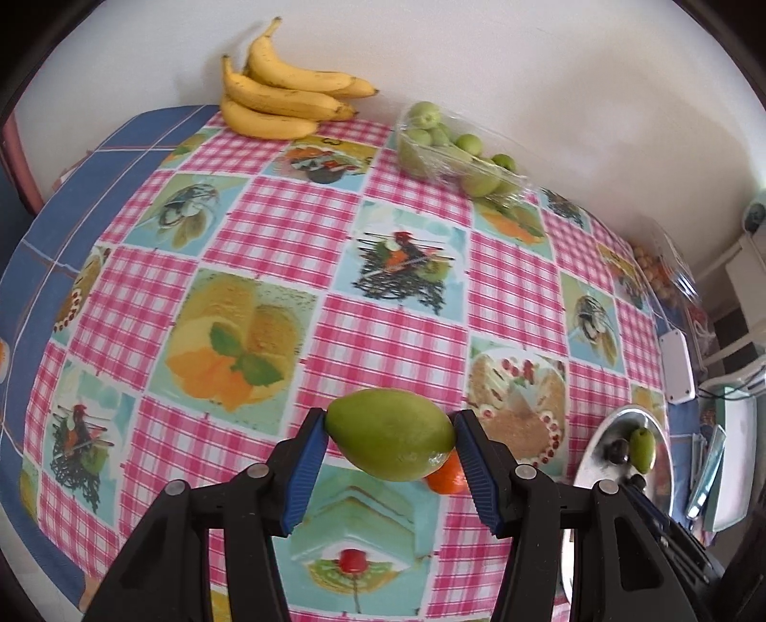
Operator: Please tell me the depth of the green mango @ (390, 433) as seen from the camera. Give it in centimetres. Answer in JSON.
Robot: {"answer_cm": 9.8}
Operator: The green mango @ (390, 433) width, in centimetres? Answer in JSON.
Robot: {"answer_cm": 4.7}
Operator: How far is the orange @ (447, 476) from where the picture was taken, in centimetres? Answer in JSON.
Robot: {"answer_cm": 16.7}
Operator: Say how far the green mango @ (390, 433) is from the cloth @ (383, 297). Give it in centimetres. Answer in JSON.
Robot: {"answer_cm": 15.7}
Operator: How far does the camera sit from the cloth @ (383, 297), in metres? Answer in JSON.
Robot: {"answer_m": 0.241}
